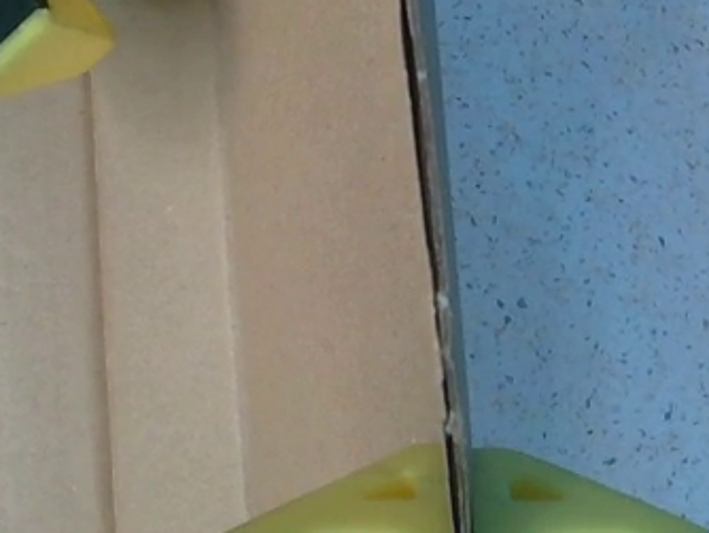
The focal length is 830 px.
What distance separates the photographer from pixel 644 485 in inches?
13.01

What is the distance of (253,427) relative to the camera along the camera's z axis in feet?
0.827

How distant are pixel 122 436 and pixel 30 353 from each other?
0.037m

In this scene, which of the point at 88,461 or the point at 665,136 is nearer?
the point at 88,461

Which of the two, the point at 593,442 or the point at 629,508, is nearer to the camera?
the point at 629,508

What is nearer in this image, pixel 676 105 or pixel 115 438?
pixel 115 438

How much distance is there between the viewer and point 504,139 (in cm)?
33.0

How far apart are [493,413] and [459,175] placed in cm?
9.3

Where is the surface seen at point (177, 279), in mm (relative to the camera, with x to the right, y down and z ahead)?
(-55, 3, 271)

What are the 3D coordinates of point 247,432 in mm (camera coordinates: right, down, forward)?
(-31, 49, 259)

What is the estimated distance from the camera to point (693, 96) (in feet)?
1.148

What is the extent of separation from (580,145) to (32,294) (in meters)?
0.212

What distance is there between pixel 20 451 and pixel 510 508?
223 mm

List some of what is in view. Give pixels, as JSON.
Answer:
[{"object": "upright cardboard panel", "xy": [315, 194]}]

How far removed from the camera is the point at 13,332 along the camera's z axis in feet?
0.876

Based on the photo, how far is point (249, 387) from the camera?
0.253 meters

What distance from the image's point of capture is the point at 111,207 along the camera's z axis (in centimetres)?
27.2

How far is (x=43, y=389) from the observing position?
0.268 m
